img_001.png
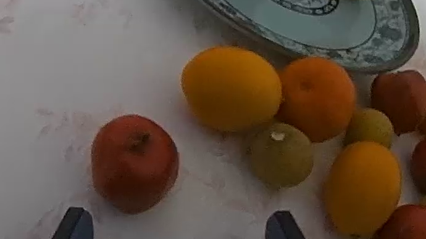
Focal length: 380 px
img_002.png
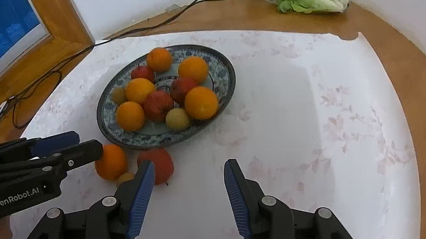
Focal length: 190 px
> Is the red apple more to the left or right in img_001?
left
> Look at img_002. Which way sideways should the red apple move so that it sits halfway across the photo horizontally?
right
